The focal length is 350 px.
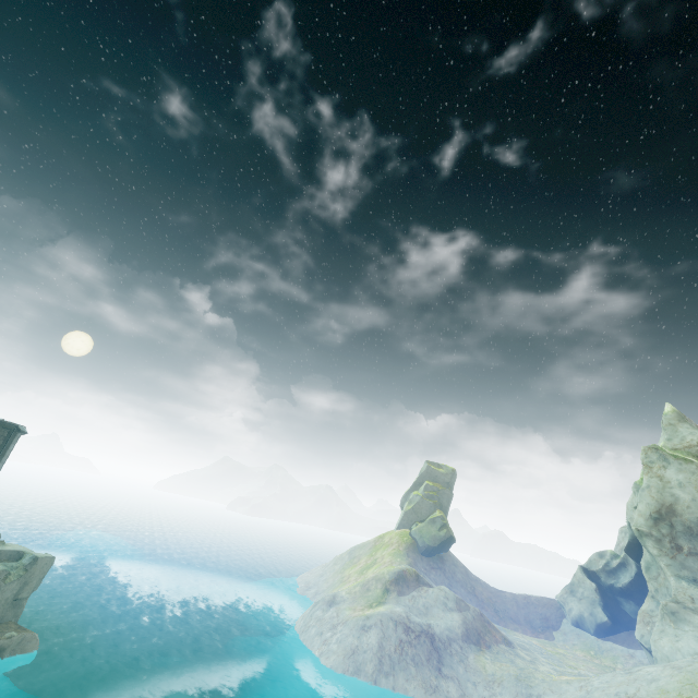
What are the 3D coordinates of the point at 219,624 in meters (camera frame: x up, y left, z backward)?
(-42.46, 19.93, -53.81)

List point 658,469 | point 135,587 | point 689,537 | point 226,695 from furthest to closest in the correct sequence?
1. point 135,587
2. point 658,469
3. point 689,537
4. point 226,695

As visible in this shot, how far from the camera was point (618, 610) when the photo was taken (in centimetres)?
4791

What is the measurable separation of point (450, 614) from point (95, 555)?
71492 millimetres

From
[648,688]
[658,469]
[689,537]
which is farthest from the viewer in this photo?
[658,469]

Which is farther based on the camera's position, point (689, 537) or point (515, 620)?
point (515, 620)

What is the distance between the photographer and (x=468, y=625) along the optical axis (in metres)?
38.7

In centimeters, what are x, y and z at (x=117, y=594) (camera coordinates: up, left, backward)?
(-4356, 4105, -6181)

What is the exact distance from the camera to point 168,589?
203ft

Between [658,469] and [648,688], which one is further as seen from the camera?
[658,469]

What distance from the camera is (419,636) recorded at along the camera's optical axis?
116 feet

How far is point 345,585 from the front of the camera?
54000mm

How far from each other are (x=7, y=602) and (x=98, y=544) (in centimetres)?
5965

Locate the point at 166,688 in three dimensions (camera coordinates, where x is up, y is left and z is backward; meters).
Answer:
(-33.92, 18.24, -34.84)

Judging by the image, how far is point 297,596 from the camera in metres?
57.3

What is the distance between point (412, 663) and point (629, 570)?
38.1 m

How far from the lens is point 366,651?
110ft

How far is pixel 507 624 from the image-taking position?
167 feet

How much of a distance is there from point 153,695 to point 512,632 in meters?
44.7

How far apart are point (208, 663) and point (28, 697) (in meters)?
17.6

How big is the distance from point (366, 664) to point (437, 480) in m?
40.6

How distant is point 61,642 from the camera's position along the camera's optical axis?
44000mm

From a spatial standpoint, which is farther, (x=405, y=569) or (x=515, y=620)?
(x=515, y=620)
